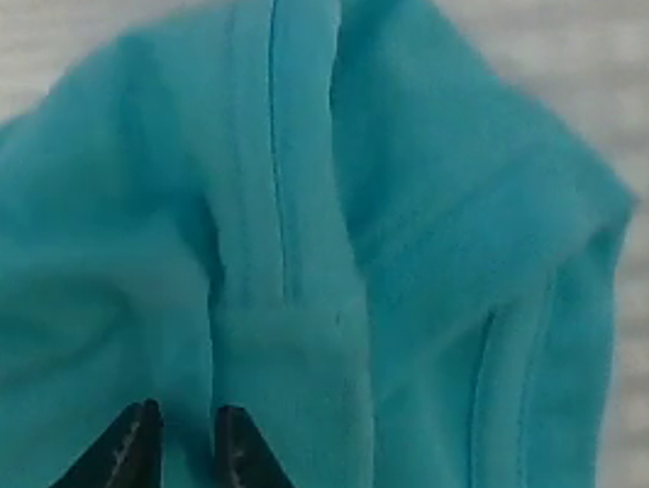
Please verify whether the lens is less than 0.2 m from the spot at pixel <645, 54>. Yes.
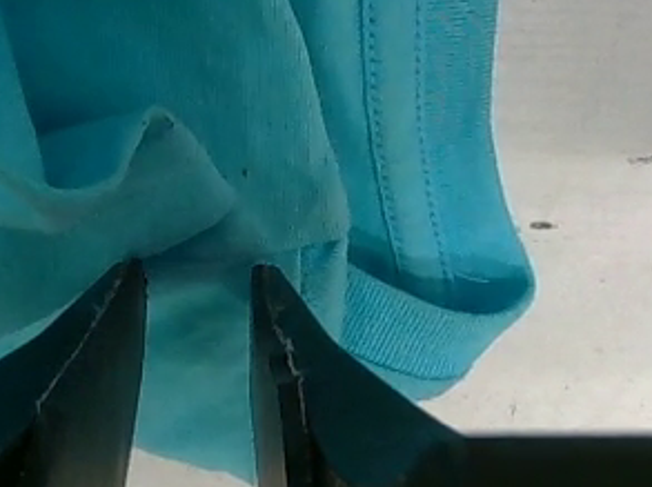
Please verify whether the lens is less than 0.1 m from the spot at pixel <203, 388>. No.
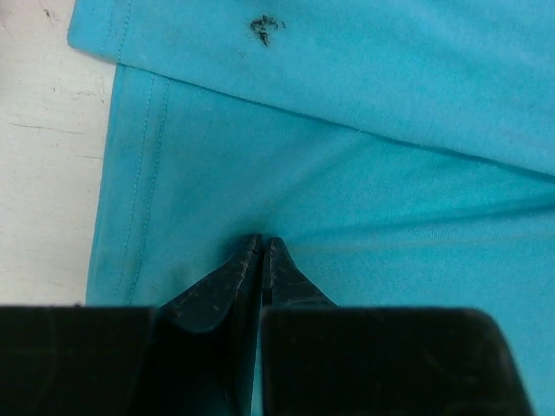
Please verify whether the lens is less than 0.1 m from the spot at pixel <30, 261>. No.
